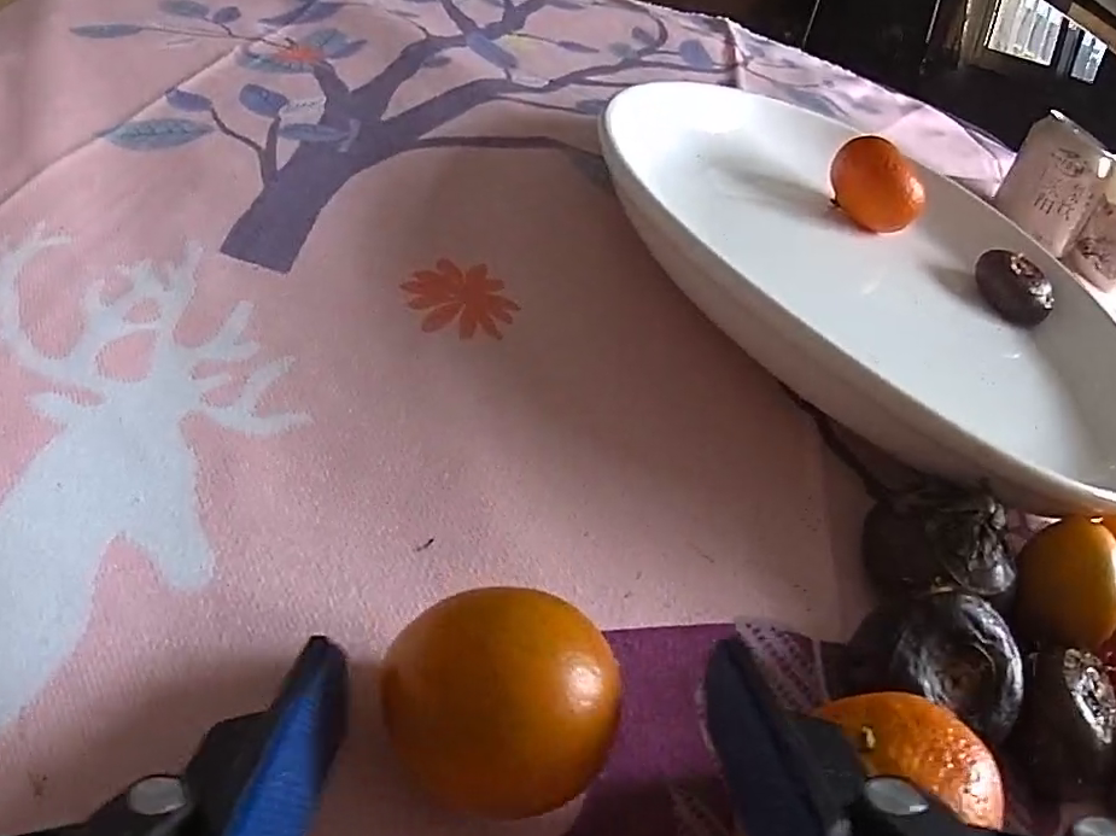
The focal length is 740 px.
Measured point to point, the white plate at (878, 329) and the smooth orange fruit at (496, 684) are 206 mm apart.
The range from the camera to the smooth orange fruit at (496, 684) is 100 mm.
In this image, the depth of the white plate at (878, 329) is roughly 239 mm.
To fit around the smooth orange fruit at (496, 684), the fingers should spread 36 mm.
